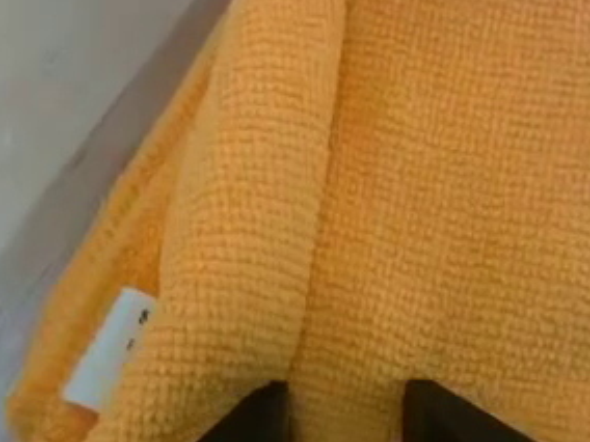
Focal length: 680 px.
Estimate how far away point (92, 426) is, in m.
0.098
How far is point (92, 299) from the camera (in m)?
0.105
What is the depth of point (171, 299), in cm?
9.4
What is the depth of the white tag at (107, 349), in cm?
10.0
